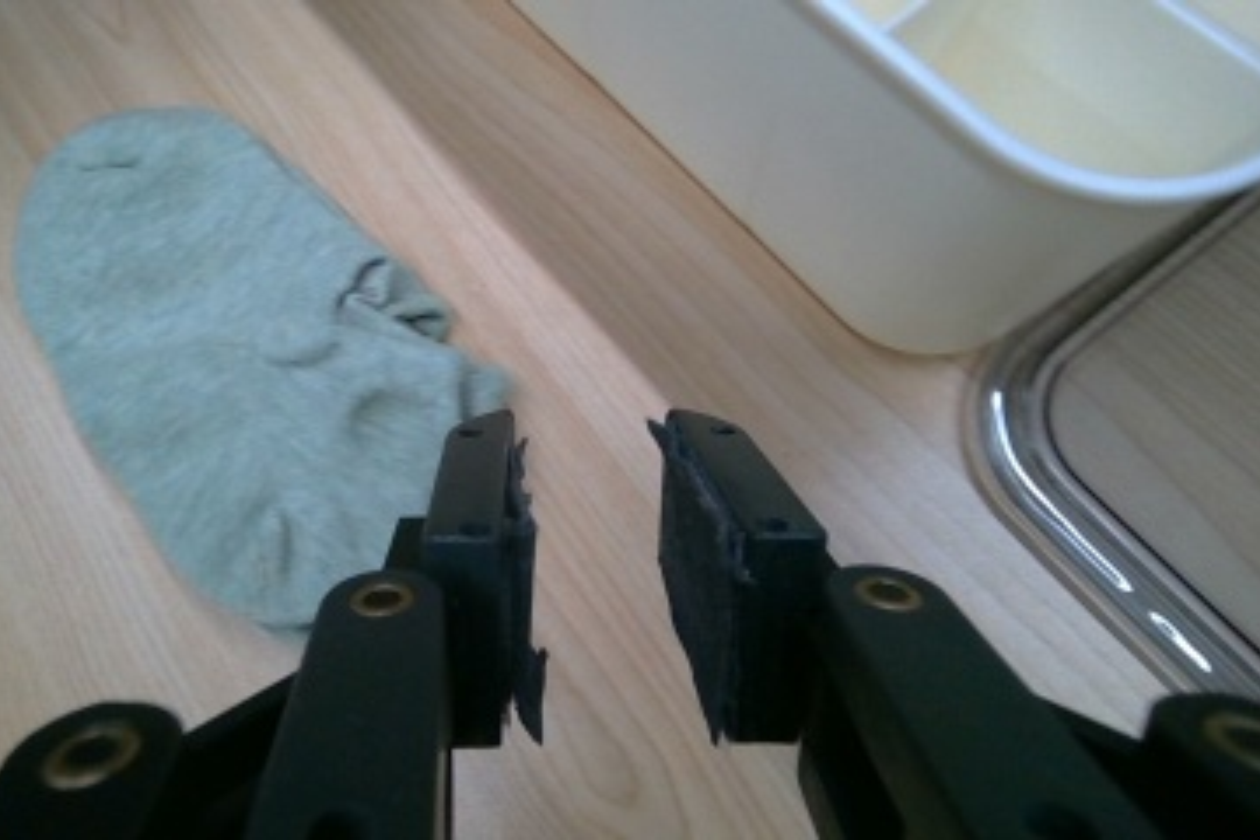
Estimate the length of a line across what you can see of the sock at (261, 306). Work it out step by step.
True size: about 8.8 cm
Edges: (111, 474), (345, 213)
Apparent size = sqrt((345 - 111)^2 + (474 - 213)^2) = 351 px
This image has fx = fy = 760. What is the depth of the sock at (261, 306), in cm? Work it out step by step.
Distance from the camera = focal length * true size / apparent size = 760 * 8.8 / 351 = 19.1 cm
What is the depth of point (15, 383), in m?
0.198
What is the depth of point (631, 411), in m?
0.177
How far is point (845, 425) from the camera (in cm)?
17.0
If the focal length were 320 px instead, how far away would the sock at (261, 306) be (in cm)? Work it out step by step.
Distance from the camera = focal length * true size / apparent size = 320 * 8.8 / 351 = 8.0 cm
